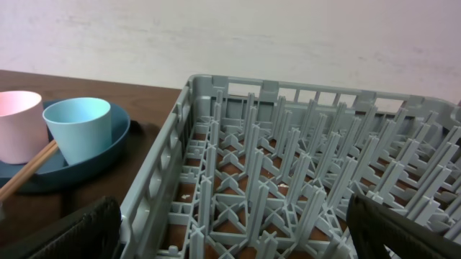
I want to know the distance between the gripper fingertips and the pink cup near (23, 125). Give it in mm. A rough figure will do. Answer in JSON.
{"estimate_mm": 324}
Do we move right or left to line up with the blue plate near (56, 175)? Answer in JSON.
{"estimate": "left"}
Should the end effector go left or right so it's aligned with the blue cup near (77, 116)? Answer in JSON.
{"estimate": "left"}
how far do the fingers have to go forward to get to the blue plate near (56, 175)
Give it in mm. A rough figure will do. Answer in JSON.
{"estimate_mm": 145}
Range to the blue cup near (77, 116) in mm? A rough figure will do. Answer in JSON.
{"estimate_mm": 322}
